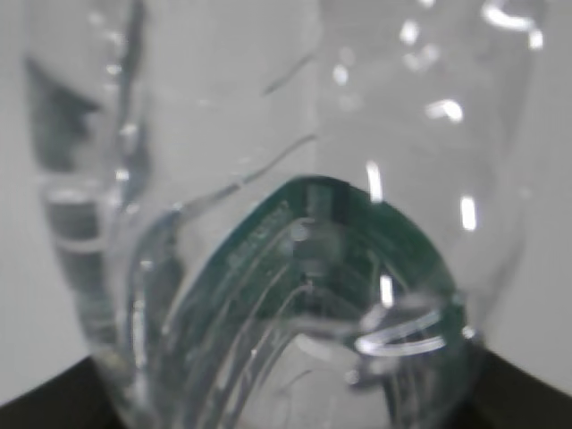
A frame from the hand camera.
**Question:** whether the spot at pixel (x=6, y=250) is farther from the viewer than the spot at pixel (x=521, y=317)
True or false?
**Answer:** True.

**Question:** I'm checking: the spot at pixel (x=543, y=156) further than 8 inches from the camera? True or false?
**Answer:** True.

**Question:** How far off is the spot at pixel (x=542, y=357) from whoever took this picture? Answer in inches.
**Answer:** That's 11.7 inches.

**Question:** Need to know the nearer one: the spot at pixel (x=58, y=366) or the spot at pixel (x=27, y=36).
**Answer:** The nearer one is the spot at pixel (x=27, y=36).

**Question:** Estimate the distance between the camera and the spot at pixel (x=23, y=133). Answer in inches.
**Answer:** Roughly 13.7 inches from the viewpoint.

